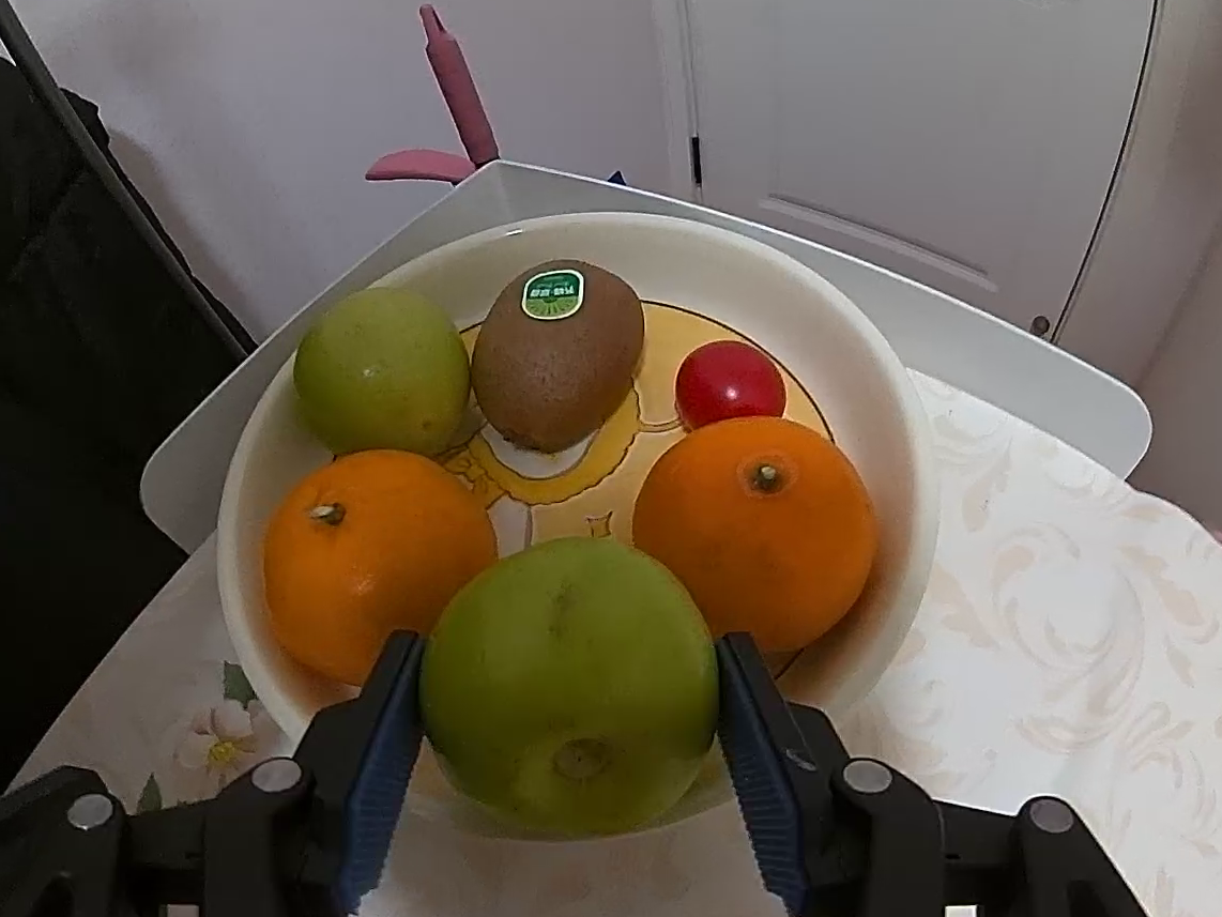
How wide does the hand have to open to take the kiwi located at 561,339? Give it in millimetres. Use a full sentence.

To fit around the kiwi located at 561,339, the fingers should spread 47 millimetres.

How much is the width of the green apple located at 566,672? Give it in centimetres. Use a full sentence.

Width-wise, the green apple located at 566,672 comes in at 4.7 centimetres.

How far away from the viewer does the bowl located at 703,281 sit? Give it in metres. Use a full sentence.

The camera sees the bowl located at 703,281 at a depth of 0.211 metres.

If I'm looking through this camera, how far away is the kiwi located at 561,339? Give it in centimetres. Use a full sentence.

The camera sees the kiwi located at 561,339 at a depth of 18.0 centimetres.

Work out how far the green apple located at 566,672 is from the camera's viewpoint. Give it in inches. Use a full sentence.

Measured from the camera, the green apple located at 566,672 is 3.6 inches away.

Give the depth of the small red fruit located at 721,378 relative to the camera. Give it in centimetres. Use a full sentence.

The z-distance from the camera to the small red fruit located at 721,378 is 17.6 centimetres.

